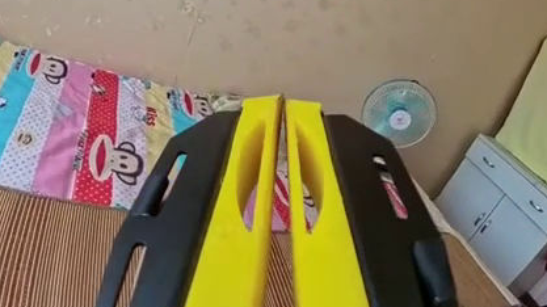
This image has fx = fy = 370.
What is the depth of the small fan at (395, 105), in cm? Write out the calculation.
Actual span ≈ 40.0 cm
Endpoints: (373, 91), (430, 129)
Span in the image = √((430 − 373)² + (129 − 91)²) = 69 px
Distance from the camera = focal length × actual span / span in the image = 370 × 40.0 / 69 = 214.5 cm
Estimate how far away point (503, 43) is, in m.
2.57
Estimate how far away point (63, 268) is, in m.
0.78
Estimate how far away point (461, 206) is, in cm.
279.8
